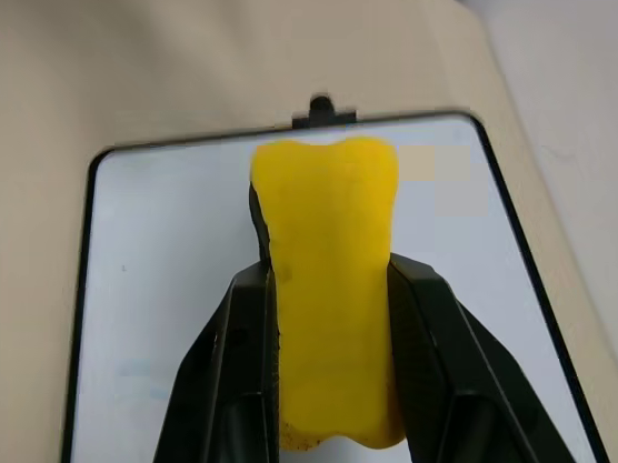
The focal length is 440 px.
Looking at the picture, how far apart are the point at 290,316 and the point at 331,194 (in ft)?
0.094

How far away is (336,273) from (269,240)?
0.016 meters

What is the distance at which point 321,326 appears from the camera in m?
0.088

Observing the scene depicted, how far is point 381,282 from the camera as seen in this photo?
9.1 cm

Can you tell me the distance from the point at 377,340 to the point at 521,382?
28mm

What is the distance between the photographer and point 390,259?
96mm

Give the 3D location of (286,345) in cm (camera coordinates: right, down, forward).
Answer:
(-0.5, 2.3, 8.7)

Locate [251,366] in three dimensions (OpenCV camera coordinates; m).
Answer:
(-0.008, 0.020, 0.064)

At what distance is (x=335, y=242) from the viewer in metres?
0.094

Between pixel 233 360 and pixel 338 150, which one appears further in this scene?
pixel 338 150

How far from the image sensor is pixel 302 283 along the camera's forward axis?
0.091m

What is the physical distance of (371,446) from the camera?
84 mm

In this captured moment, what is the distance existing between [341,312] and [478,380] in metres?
0.031

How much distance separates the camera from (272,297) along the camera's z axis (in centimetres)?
8.5

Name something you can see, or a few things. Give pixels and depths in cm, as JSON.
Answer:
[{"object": "eraser", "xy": [331, 302], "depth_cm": 8.9}]

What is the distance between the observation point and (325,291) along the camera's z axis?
90 mm

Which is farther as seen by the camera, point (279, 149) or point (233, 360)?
point (279, 149)
